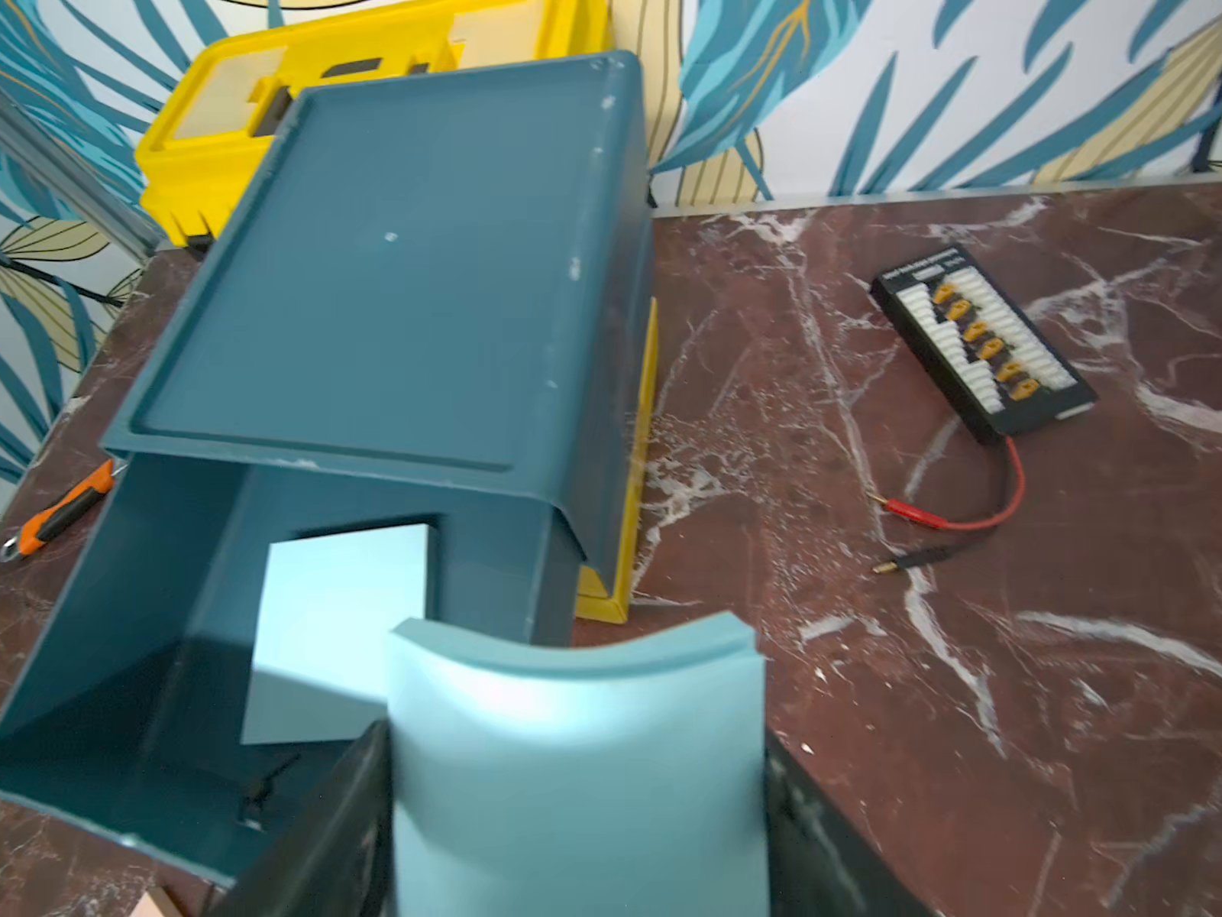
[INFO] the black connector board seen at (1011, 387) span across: 76 mm
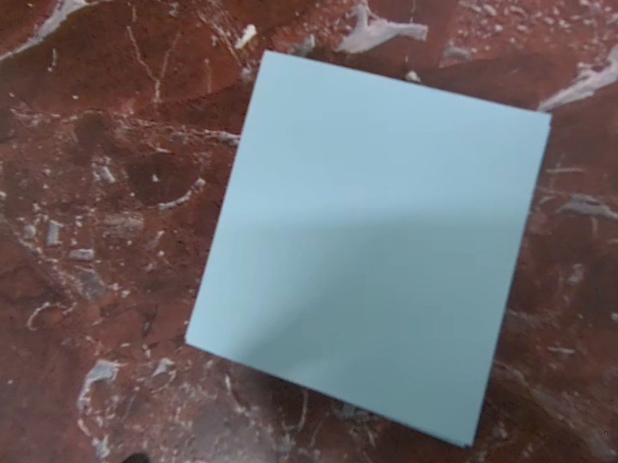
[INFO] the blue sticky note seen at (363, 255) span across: 77 mm
